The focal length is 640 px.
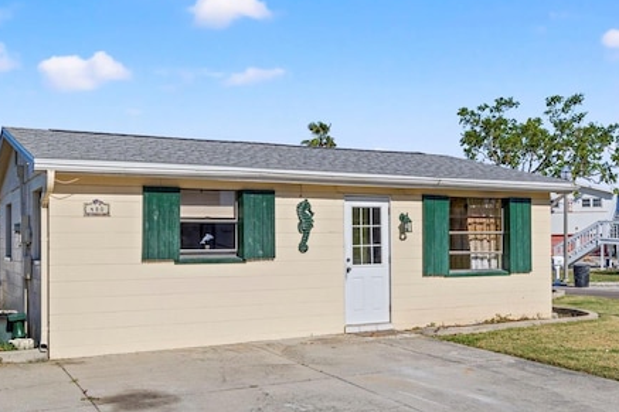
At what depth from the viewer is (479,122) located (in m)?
32.7

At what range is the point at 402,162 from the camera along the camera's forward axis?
12.2 metres

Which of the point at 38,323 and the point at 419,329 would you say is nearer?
the point at 38,323

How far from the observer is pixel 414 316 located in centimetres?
1087

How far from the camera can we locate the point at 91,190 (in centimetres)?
867

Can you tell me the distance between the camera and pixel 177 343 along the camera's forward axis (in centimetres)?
912

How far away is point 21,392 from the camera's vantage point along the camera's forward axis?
21.2ft

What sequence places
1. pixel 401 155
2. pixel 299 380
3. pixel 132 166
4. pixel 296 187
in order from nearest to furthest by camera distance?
pixel 299 380 → pixel 132 166 → pixel 296 187 → pixel 401 155

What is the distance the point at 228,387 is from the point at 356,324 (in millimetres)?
4075

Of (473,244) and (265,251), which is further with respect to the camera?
(473,244)

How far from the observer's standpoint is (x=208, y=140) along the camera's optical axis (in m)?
11.8

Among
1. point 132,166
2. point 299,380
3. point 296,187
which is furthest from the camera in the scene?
point 296,187

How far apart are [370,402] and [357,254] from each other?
184 inches

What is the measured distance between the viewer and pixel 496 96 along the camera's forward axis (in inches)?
1281

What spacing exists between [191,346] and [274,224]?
2.20m

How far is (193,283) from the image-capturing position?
9281 millimetres

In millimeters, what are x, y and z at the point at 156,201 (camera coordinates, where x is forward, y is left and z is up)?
(8980, 2133, 55)

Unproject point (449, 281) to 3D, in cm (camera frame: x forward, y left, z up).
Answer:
(1125, -249, -133)

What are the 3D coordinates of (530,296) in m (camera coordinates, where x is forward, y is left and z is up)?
(12.05, -4.21, -1.73)

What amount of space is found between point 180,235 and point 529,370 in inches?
200

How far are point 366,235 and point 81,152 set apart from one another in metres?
4.62

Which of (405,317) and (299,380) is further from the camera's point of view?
(405,317)

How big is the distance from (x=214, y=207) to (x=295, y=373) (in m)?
3.19
